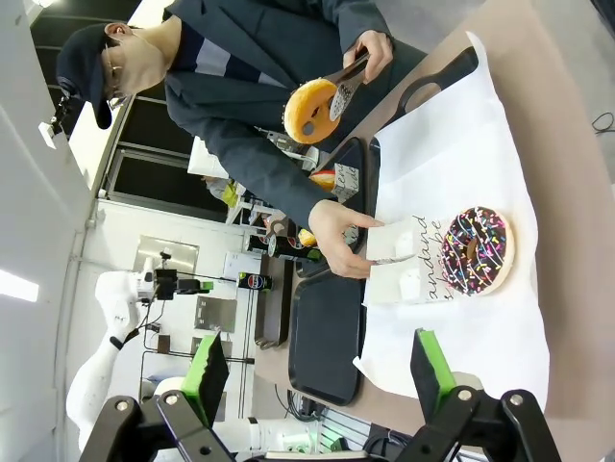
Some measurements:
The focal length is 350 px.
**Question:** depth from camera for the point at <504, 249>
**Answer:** Somewhere near 0.300 metres.

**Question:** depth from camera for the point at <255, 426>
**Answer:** Somewhere near 0.978 metres.

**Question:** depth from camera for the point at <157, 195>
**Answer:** Somewhere near 3.846 metres.

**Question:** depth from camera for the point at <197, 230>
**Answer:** Somewhere near 3.948 metres.

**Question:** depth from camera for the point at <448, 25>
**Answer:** Somewhere near 1.497 metres.

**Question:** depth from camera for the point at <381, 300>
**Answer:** Somewhere near 0.482 metres.

